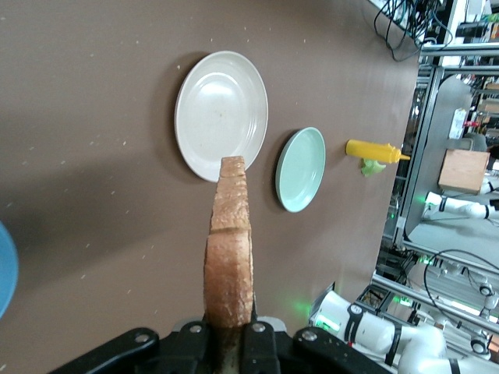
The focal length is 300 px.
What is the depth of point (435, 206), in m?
2.69
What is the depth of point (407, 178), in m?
2.18
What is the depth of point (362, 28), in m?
0.84
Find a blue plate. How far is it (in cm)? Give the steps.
Position in the image: (302, 160)
Opposite edges: (292, 211), (308, 127)
Size in the image = sqrt((308 - 292)^2 + (211 - 127)^2) = 86 px
Real size ≈ 20.1 cm
Depth = focal length * real size / size in the image = 300 * 20.1 / 86 = 70.1 cm
